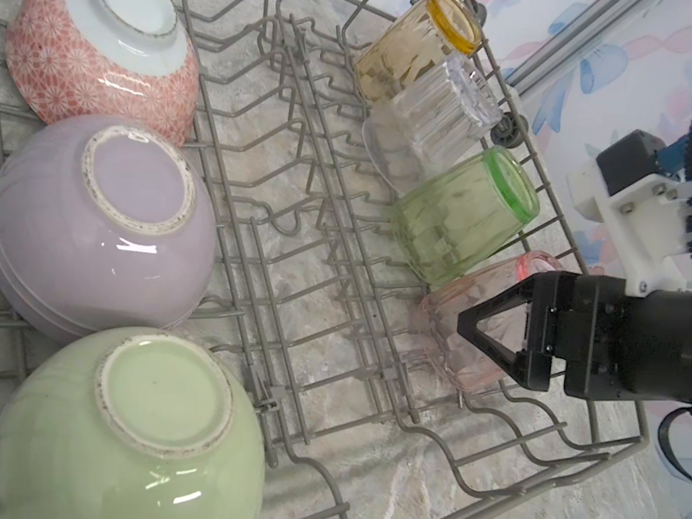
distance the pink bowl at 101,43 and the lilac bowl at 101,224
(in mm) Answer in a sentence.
The actual distance between the pink bowl at 101,43 and the lilac bowl at 101,224 is close to 114 mm.
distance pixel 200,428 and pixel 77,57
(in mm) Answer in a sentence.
The actual distance between pixel 200,428 and pixel 77,57 is close to 199 mm.
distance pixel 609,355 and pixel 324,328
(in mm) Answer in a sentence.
The actual distance between pixel 609,355 and pixel 324,328 is close to 170 mm.
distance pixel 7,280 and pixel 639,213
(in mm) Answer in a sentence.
The actual distance between pixel 7,280 and pixel 639,213 is close to 343 mm.
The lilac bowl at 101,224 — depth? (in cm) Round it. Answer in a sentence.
Along the camera's viewing axis, the lilac bowl at 101,224 is 19 cm out.
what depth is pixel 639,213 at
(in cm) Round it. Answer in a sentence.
In this image, the depth of pixel 639,213 is roughly 32 cm.
